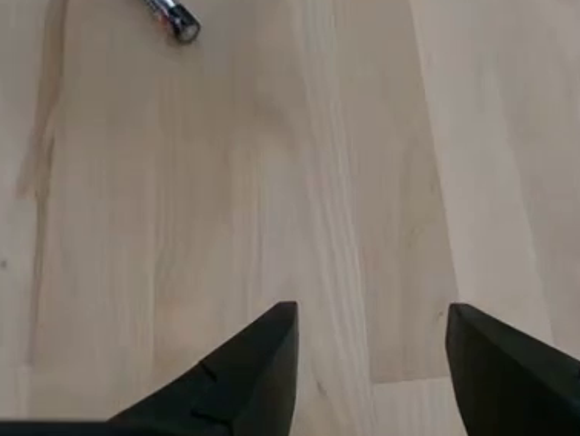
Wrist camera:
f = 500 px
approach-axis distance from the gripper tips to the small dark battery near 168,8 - 0.179 meters
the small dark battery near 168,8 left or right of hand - left
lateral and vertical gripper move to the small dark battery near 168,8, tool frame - 0.092 meters to the left; 0.075 meters up
